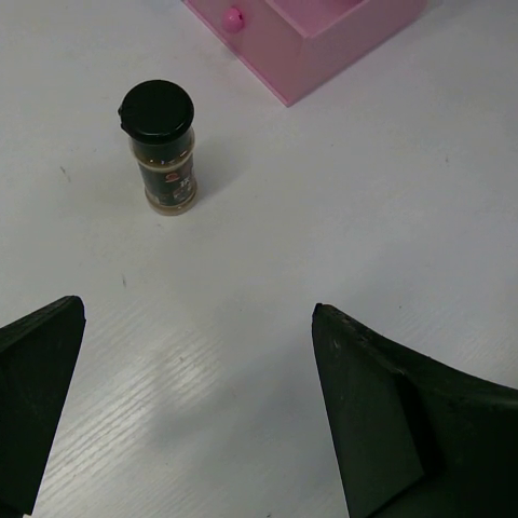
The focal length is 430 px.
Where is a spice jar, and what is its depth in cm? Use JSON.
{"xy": [155, 112], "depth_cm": 23.0}
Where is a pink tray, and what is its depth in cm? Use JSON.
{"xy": [295, 43], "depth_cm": 29.6}
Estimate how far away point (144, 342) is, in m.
0.294
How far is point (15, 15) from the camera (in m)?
0.378
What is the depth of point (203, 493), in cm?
26.6
